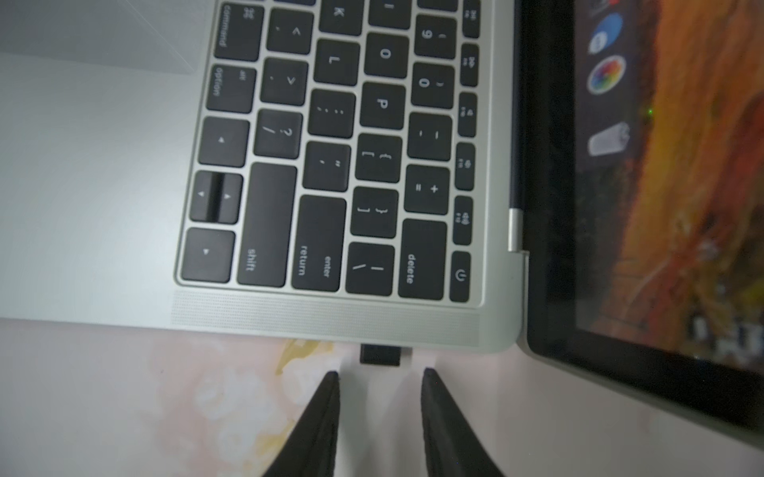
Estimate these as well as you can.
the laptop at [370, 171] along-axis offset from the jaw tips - 35 millimetres.
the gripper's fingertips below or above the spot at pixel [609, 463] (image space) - Above.
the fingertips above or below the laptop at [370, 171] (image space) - Below.
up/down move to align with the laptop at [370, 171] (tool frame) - Up by 63 millimetres.
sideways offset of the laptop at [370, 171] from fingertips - Left by 4 millimetres.
